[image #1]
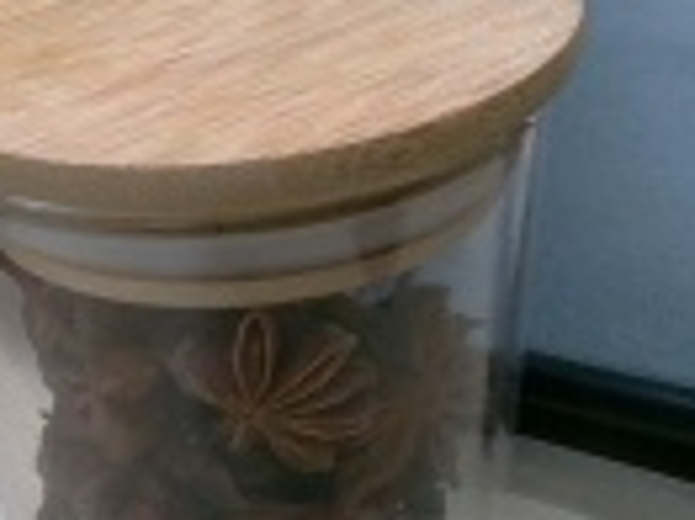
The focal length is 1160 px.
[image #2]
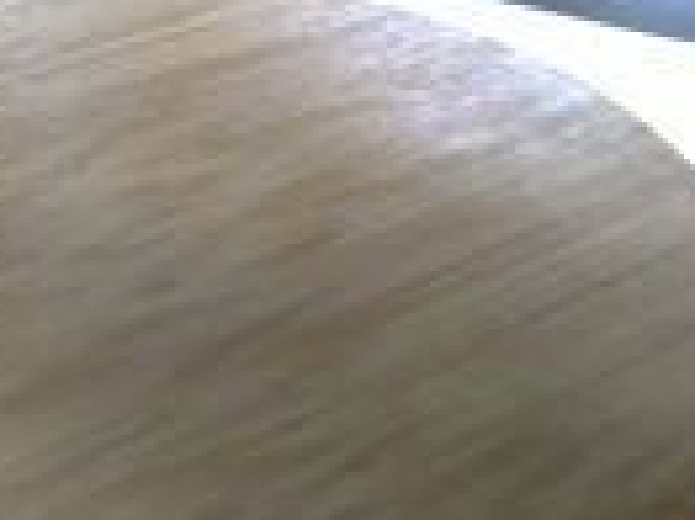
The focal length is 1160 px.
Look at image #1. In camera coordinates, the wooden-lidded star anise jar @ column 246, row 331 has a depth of 11.9 centimetres.
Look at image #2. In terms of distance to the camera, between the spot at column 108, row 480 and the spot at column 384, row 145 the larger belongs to the spot at column 384, row 145.
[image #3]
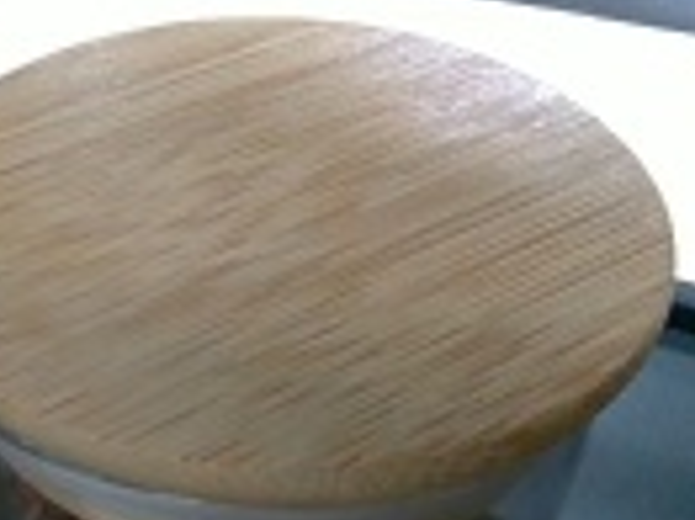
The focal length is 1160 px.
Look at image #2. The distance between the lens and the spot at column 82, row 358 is 6.1 centimetres.
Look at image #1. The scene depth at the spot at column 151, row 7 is 13.9 centimetres.
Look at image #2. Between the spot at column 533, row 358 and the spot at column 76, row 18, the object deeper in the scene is the spot at column 76, row 18.
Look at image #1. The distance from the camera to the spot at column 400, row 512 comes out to 13.8 centimetres.
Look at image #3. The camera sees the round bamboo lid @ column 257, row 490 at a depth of 8.2 centimetres.
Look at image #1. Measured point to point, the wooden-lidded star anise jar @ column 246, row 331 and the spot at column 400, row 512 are 3.4 centimetres apart.
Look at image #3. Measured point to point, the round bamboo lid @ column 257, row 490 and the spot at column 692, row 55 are 32.1 centimetres apart.
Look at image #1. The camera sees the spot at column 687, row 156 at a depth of 27.7 centimetres.
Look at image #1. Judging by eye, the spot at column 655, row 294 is 23.2 centimetres from the camera.
